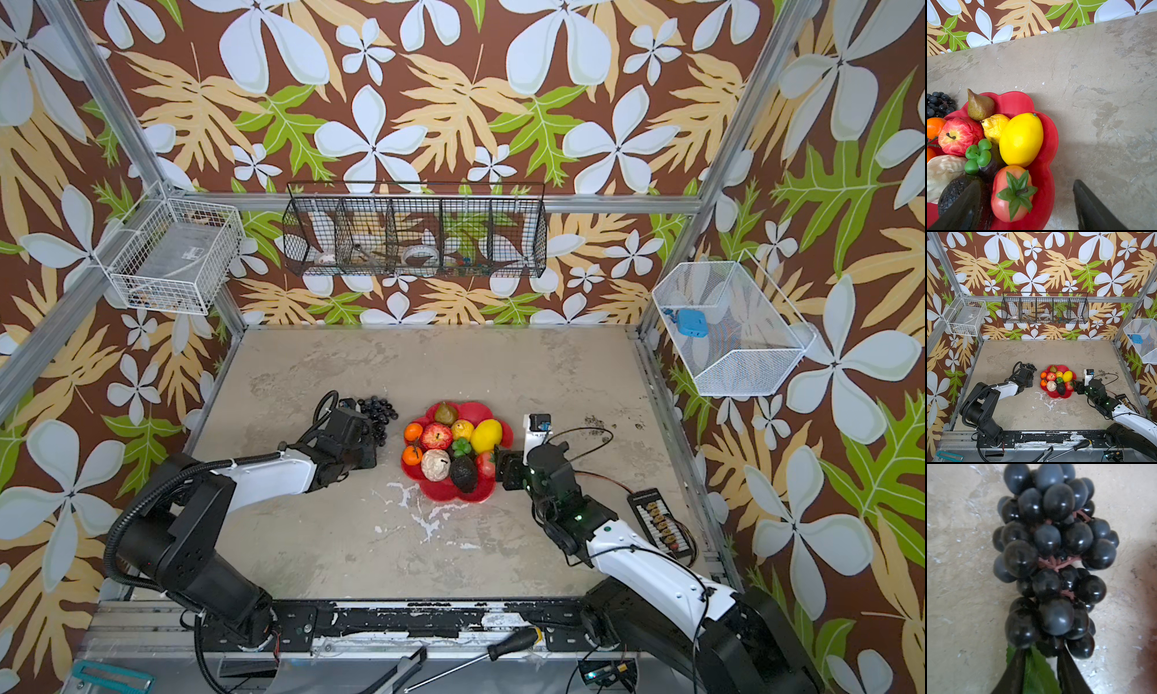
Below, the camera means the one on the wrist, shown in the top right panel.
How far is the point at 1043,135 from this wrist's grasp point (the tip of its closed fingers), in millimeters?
105

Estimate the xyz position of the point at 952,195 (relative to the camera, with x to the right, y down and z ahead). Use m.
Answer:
(-0.103, 0.086, 0.136)

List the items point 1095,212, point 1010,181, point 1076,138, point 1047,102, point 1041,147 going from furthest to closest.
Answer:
1. point 1047,102
2. point 1076,138
3. point 1041,147
4. point 1010,181
5. point 1095,212

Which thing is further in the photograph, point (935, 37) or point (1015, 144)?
point (935, 37)

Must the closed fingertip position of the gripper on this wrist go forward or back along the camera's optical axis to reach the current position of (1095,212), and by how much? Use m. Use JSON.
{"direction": "back", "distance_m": 0.027}

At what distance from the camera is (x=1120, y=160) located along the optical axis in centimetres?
20.8

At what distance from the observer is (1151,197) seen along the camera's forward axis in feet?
0.59

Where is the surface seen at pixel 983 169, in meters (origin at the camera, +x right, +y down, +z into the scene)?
(-0.084, 0.073, 0.176)

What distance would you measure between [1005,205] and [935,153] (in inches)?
6.71

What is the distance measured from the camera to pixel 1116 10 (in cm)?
42.5

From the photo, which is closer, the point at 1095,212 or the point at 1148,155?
the point at 1095,212

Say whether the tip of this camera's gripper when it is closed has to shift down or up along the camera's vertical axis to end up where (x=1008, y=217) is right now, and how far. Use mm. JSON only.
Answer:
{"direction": "down", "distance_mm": 56}

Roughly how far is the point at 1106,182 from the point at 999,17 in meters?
0.55

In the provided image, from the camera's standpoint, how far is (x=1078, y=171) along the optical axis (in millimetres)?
208

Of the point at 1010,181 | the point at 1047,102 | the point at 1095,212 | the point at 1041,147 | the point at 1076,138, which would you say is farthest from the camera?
the point at 1047,102

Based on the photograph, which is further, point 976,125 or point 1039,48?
point 1039,48

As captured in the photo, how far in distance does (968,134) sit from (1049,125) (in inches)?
5.21

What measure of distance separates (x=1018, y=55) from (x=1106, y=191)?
38.4 cm

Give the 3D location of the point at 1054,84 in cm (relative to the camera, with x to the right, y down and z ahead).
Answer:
(2.7, -6.8, 31.3)

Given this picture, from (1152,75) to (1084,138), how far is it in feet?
0.61

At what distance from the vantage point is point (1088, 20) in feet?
1.47

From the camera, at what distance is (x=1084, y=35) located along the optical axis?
15.55 inches

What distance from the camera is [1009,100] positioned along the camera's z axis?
25.3 centimetres

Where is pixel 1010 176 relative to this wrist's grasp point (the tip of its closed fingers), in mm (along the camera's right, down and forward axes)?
(-25, 19, 57)

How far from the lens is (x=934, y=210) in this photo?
0.18 m

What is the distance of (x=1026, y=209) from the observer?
141 millimetres

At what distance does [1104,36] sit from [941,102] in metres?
0.47
